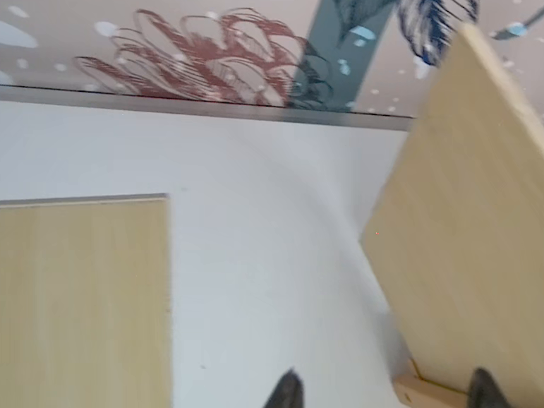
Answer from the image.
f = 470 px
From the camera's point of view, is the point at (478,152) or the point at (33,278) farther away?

The point at (33,278).

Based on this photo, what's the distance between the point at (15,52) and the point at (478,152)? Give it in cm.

~45.4 cm.

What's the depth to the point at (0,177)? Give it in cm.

~46.9 cm.

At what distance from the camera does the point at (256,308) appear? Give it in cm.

~46.6 cm.

